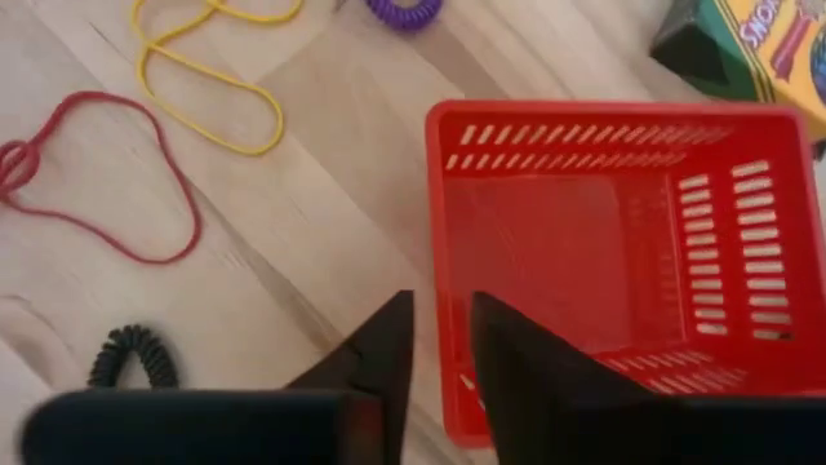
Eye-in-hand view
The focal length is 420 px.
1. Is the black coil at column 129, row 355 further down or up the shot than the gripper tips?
down
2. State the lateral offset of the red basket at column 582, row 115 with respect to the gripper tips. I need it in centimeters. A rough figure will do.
right 5 cm
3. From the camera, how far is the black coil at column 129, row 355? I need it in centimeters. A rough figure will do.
approx. 17 cm
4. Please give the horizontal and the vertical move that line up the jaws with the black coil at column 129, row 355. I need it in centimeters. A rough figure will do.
left 12 cm, then down 5 cm
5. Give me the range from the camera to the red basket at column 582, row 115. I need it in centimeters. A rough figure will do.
approx. 15 cm
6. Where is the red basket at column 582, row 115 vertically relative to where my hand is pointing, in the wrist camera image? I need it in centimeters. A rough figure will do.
up 4 cm
